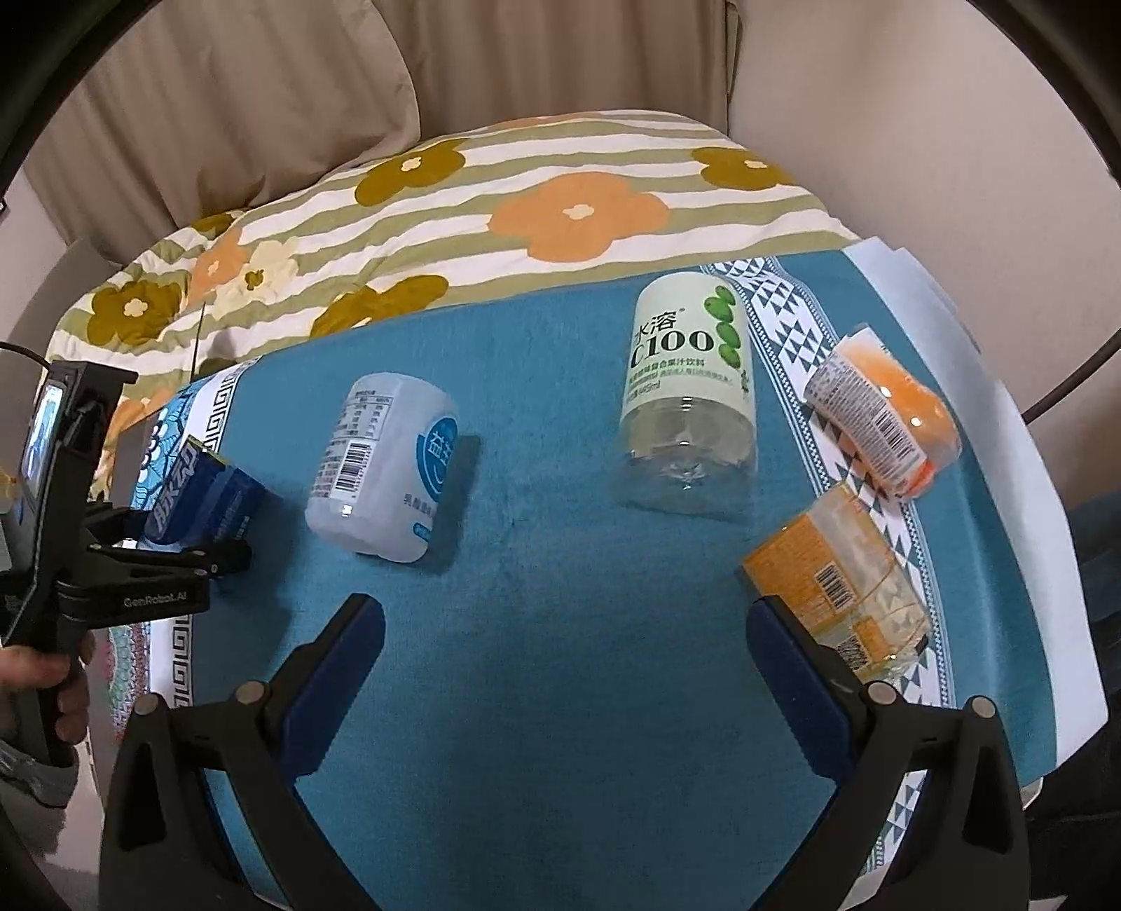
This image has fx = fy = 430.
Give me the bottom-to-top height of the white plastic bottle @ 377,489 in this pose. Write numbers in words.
six centimetres
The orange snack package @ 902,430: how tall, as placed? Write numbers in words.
six centimetres
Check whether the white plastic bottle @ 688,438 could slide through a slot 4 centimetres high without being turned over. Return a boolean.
false
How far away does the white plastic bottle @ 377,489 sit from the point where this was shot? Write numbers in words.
sixteen centimetres
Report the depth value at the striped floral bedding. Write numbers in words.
sixty-four centimetres
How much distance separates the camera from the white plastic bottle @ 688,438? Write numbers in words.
seventeen centimetres
